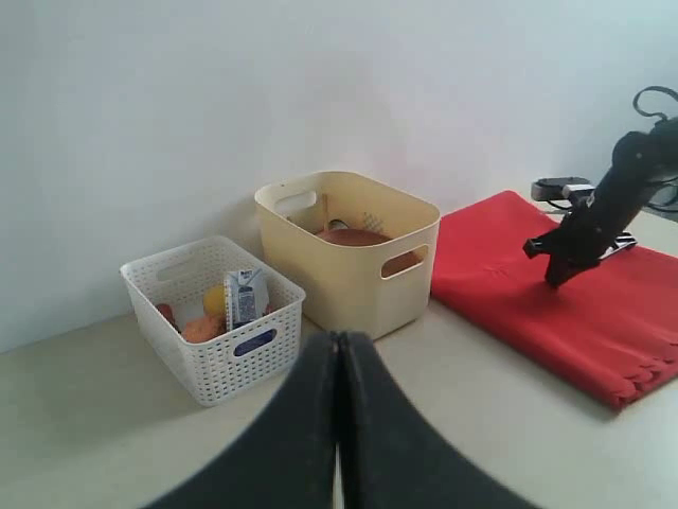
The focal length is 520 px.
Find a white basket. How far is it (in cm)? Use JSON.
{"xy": [175, 276], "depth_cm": 70.3}
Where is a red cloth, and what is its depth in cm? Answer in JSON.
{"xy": [604, 331], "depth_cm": 64.4}
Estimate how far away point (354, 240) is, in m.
0.744
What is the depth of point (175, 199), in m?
0.687
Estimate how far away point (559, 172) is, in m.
1.140
